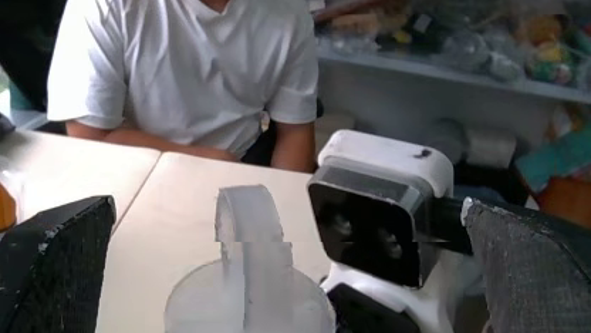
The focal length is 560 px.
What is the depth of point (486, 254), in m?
0.097
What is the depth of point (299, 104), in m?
1.036
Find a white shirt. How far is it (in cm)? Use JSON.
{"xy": [145, 59], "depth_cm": 94.9}
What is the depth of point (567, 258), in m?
0.073
